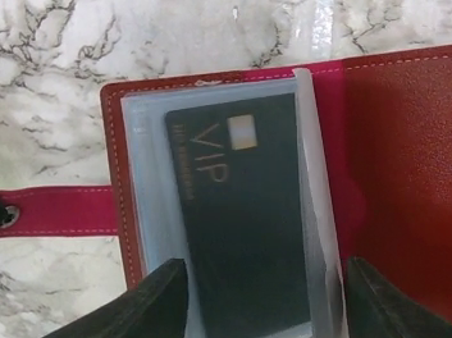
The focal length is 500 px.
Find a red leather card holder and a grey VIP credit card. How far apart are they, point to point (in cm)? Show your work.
Red leather card holder: at (423, 124), depth ≈ 16.3 cm
Grey VIP credit card: at (234, 150), depth ≈ 16.0 cm
Difference in the image plane ≈ 6.1 cm
Depth difference = 16.3 - 16.0 = 0.3 cm
Total distance = sqrt(difference in the image plane^2 + depth difference^2) = sqrt(6.1^2 + 0.3^2) = 6.1 cm
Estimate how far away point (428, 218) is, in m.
0.173
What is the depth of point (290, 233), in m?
0.164
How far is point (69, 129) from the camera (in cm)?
24.2
